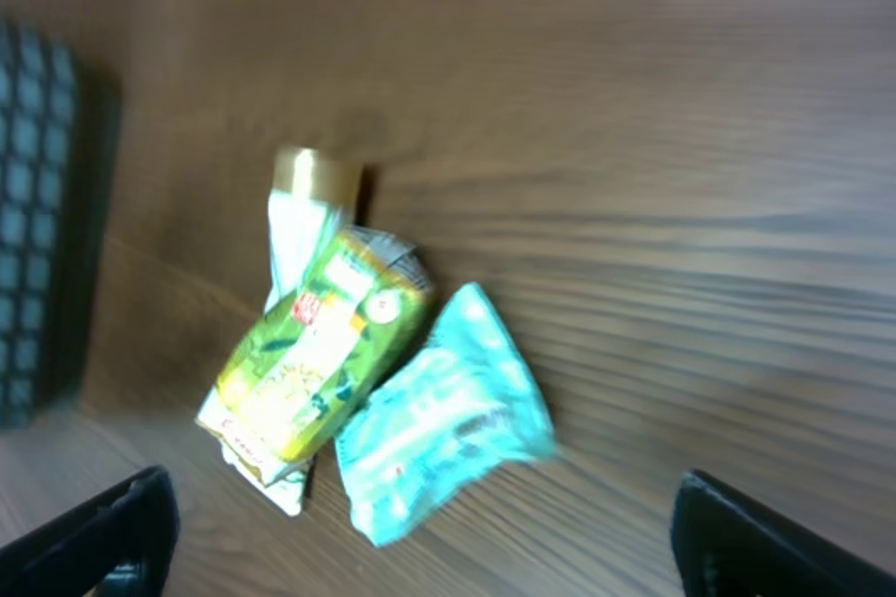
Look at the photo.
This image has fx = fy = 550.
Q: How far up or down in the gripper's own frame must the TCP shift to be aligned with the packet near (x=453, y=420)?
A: 7.6 cm down
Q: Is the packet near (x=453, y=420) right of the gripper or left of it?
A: right
